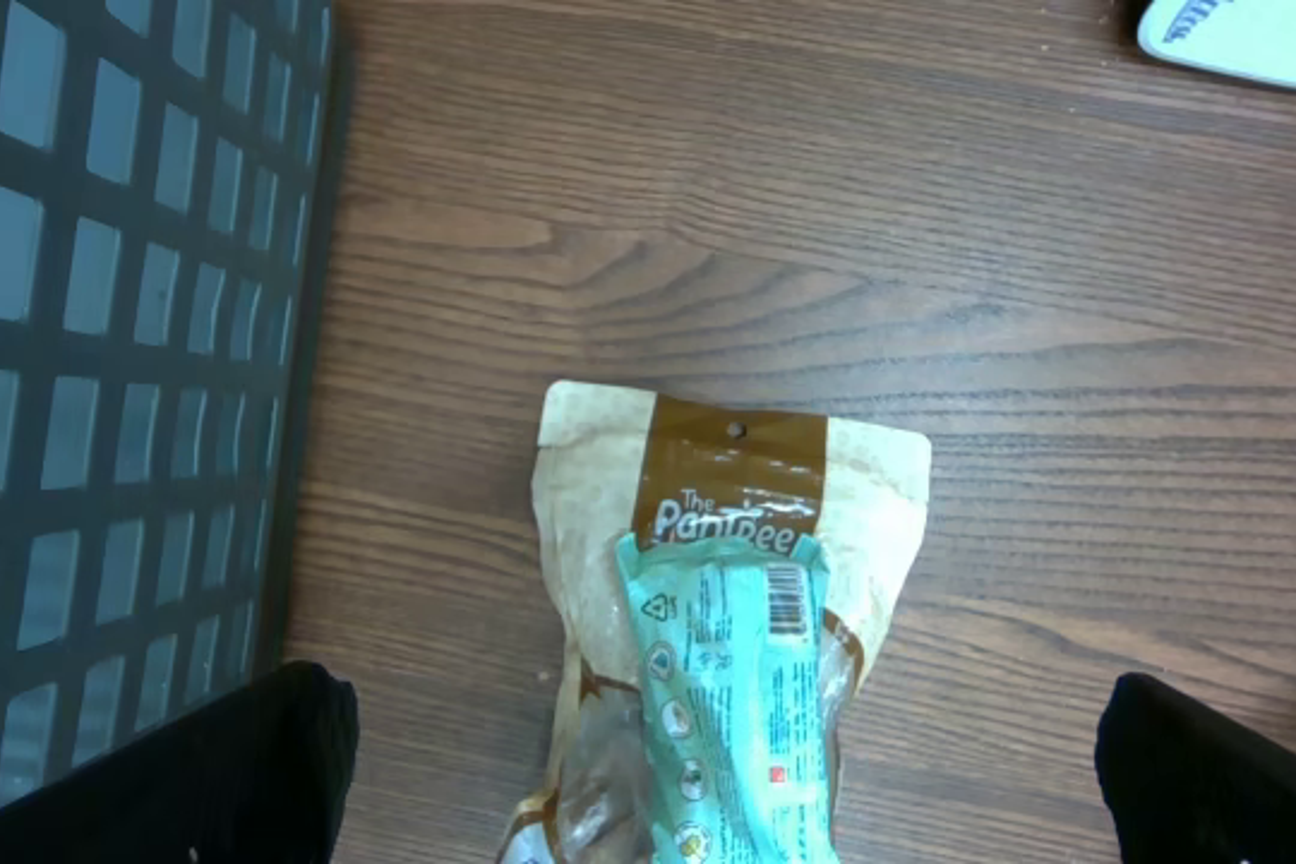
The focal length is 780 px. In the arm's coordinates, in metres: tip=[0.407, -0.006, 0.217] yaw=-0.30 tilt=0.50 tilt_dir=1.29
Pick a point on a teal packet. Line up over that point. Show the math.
Teal packet: at (723, 596)
Spot straight below the gripper: (718, 550)
Gap right in the picture ≈ 0.002 m
Gap up in the picture ≈ -0.014 m
Picture right, in the arm's axes = (cos(yaw), sin(yaw)) = (cos(-0.30), sin(-0.30)) = (0.955, -0.296)
Picture up, in the arm's axes = (-sin(yaw), cos(yaw)) = (0.296, 0.955)
Move = gap right × picture right + gap up × picture up = 0.002 × (0.955, -0.296) + (-0.014) × (0.296, 0.955) = (-0.002, -0.014) m
New position = tip + move = (0.407, -0.006) + (-0.002, -0.014) = (0.405, -0.020) m
Distance to move = √((-0.002)² + (-0.014)²) = 0.014 m
Lined up already (within 0.02 m)? 0.014 < 0.02, so yes
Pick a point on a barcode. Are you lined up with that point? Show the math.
Barcode: at (788, 574)
Spot straight below the gripper: (718, 550)
Gap right in the picture ≈ 0.024 m
Gap up in the picture ≈ -0.008 m
Picture right, in the arm's axes = (cos(yaw), sin(yaw)) = (cos(-0.30), sin(-0.30)) = (0.955, -0.296)
Picture up, in the arm's axes = (-sin(yaw), cos(yaw)) = (0.296, 0.955)
Move = gap right × picture right + gap up × picture up = 0.024 × (0.955, -0.296) + (-0.008) × (0.296, 0.955) = (0.021, -0.015) m
New position = tip + move = (0.407, -0.006) + (0.021, -0.015) = (0.428, -0.021) m
Distance to move = √(0.021² + (-0.015)²) = 0.026 m
Lined up (within 0.02 m)? 0.026 ≥ 0.02, so no
